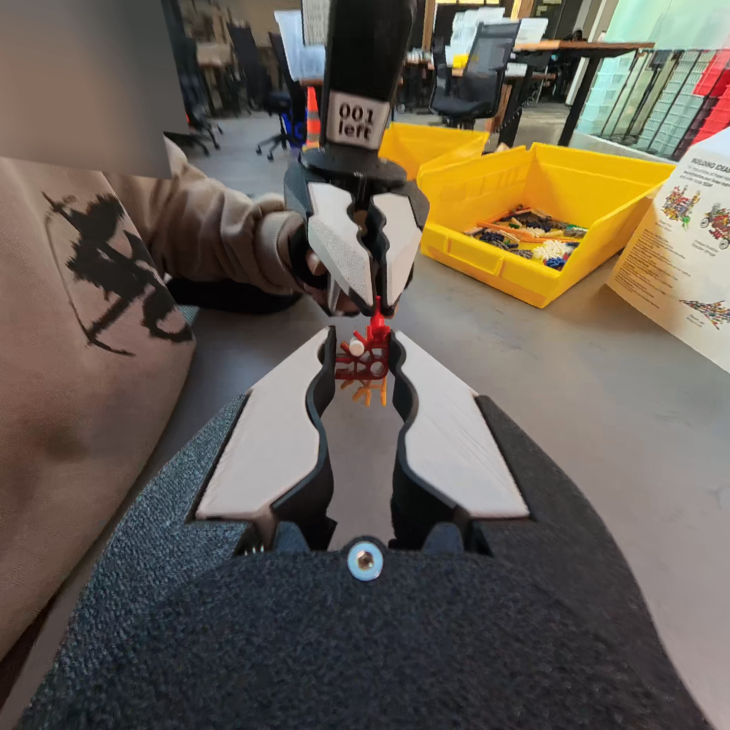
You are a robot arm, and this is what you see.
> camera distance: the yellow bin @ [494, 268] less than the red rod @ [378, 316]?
no
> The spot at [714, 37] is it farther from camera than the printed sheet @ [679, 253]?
yes
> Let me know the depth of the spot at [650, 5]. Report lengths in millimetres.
3610 mm, roughly.
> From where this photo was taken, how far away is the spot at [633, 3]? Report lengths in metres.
Roughly 3.778 m.
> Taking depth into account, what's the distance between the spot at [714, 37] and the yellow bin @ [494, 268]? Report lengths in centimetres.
About 546.7 cm.
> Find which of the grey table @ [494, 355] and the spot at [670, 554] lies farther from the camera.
The grey table @ [494, 355] is deeper.
